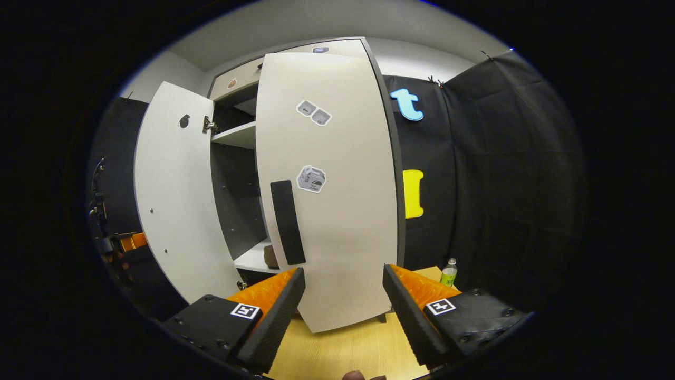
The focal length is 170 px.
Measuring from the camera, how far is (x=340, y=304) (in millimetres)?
341

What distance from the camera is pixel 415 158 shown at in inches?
37.91

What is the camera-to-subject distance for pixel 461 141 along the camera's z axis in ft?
2.825

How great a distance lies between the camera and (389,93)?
91.1 centimetres

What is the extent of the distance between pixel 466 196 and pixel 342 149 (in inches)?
40.68

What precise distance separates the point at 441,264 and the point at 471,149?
3.280 ft

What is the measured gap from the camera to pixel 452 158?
95.7 cm

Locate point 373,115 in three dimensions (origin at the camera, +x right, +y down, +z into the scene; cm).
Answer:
(7.1, -18.3, 31.0)

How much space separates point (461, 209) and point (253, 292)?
49.11 inches

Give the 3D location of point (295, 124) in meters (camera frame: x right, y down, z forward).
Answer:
(-0.083, -0.149, 0.290)

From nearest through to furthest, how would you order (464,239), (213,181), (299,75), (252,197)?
1. (299,75)
2. (213,181)
3. (252,197)
4. (464,239)

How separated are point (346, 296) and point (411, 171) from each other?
0.883 metres

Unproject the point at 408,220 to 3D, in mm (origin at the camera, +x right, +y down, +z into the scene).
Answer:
(450, 194, 1009)

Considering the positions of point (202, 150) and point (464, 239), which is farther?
point (464, 239)

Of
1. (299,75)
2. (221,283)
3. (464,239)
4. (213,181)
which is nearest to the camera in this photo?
(299,75)

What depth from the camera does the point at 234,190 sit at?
1.672 ft

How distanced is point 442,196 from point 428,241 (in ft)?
1.240

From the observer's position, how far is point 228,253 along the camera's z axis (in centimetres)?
39.8

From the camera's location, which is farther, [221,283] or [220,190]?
[220,190]

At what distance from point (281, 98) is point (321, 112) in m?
0.091

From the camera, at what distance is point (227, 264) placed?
0.379 meters

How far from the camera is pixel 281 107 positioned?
0.925ft

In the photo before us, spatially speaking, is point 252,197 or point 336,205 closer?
point 336,205
